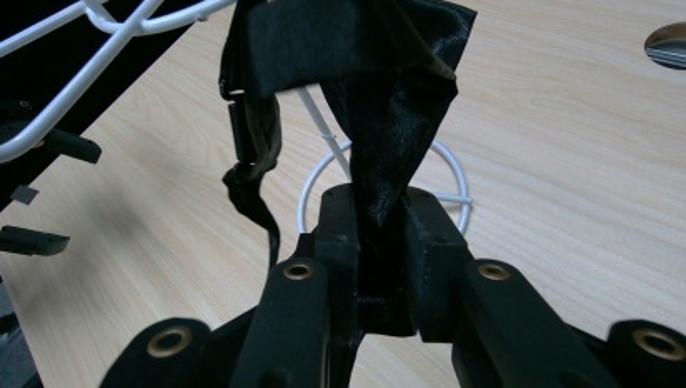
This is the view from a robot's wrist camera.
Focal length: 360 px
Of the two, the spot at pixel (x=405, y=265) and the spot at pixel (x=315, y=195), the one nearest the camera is the spot at pixel (x=405, y=265).
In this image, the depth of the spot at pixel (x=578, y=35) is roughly 12 in.
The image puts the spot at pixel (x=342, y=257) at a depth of 3 in.
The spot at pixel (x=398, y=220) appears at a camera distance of 4 in.
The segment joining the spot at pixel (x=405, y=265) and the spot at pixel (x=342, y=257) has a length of 1 in.
